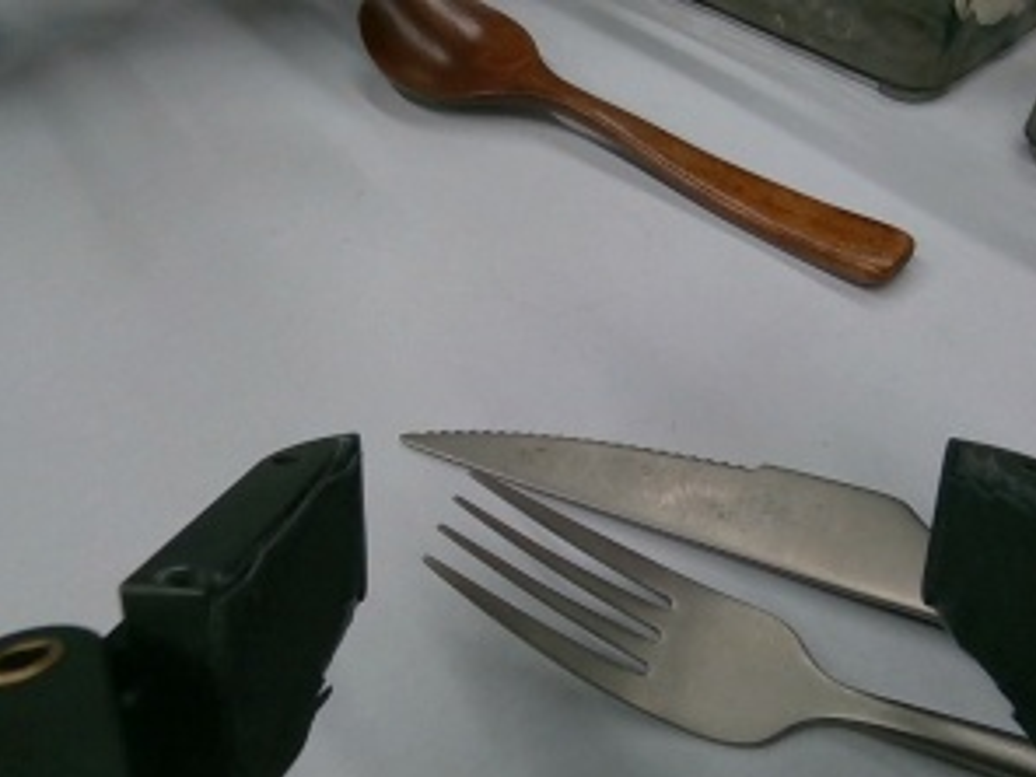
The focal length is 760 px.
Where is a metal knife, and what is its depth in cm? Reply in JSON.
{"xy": [831, 533], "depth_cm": 13.2}
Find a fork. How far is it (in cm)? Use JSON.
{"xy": [715, 670], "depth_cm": 12.1}
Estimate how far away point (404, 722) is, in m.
0.123
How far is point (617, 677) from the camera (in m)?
0.123
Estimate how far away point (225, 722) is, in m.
0.061
